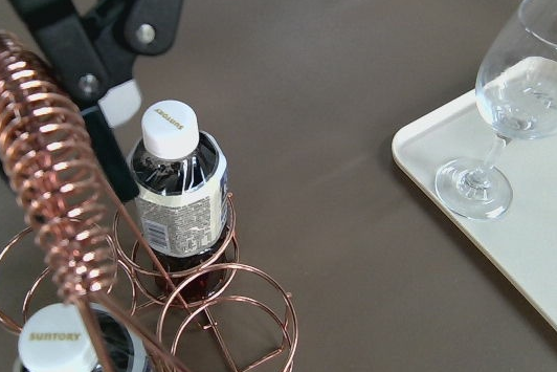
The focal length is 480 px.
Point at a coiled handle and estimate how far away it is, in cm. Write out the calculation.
Location: (43, 171)
Edges: (8, 177), (90, 145)
Size in pixels = √((90 − 8)² + (177 − 145)²) = 88 px
Actual size ≈ 1.9 cm
Depth = focal length × actual size / size in pixels = 480 × 1.9 / 88 = 10.4 cm
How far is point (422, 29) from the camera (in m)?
0.592
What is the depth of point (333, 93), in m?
0.546
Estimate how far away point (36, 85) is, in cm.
11.5
